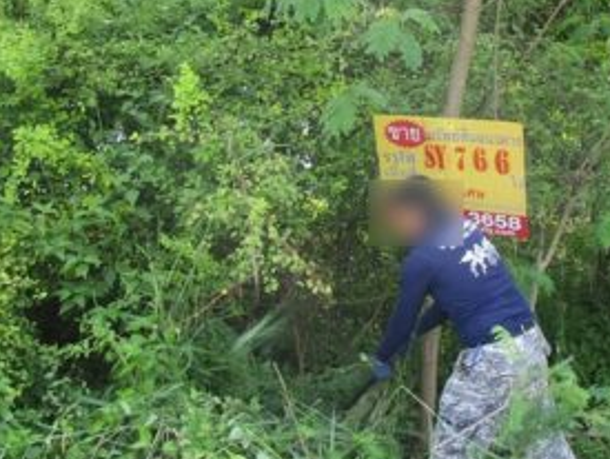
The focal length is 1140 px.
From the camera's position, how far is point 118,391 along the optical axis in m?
4.79

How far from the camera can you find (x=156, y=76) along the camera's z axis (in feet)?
17.8

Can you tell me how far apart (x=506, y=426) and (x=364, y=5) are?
190 centimetres

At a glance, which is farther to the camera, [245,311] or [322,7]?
[245,311]

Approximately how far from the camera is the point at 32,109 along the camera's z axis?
5236mm

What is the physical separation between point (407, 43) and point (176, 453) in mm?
1860

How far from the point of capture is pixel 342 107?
15.9ft

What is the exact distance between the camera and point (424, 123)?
4.80 metres

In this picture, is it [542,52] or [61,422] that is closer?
[61,422]

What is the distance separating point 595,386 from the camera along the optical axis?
5472 millimetres

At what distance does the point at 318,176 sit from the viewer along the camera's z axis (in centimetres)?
527

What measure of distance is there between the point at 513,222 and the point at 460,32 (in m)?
1.03

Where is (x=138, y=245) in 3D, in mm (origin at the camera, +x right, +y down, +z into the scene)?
(-745, 67, 5213)

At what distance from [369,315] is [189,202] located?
1302 millimetres

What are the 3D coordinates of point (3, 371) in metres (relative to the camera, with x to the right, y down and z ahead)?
(-1.20, 0.56, 4.69)

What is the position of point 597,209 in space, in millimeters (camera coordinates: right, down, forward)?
(1367, -93, 5259)

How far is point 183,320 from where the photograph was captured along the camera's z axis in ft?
16.6

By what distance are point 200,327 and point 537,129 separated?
1.84 m

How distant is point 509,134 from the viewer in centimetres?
471

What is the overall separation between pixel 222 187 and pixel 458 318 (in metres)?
1.12
